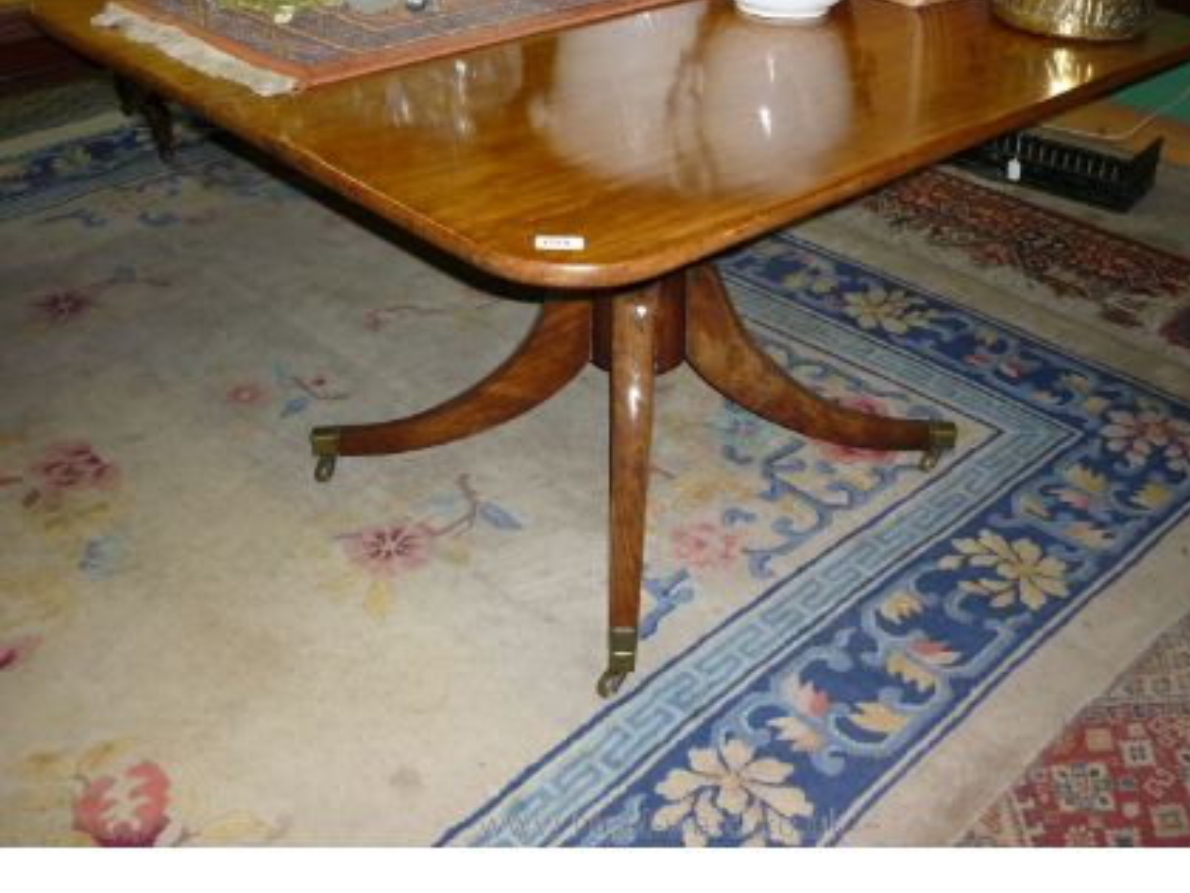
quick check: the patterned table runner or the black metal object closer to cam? The patterned table runner
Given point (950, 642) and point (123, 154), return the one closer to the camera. Point (950, 642)
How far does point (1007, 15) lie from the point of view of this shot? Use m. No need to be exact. 2.4 m
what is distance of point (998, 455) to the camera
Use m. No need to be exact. 2.8 m
